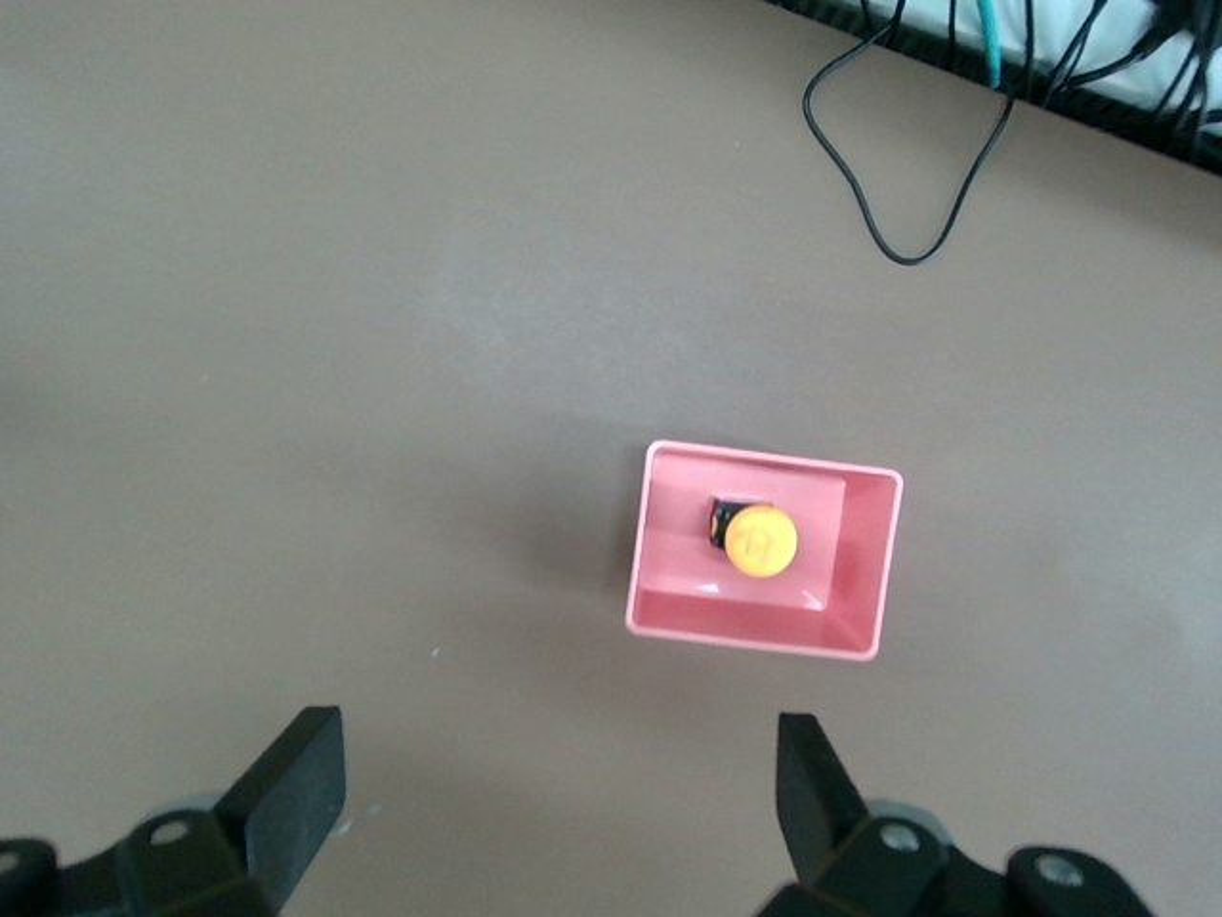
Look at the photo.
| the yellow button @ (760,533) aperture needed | 0.04 m |
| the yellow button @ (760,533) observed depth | 0.40 m |
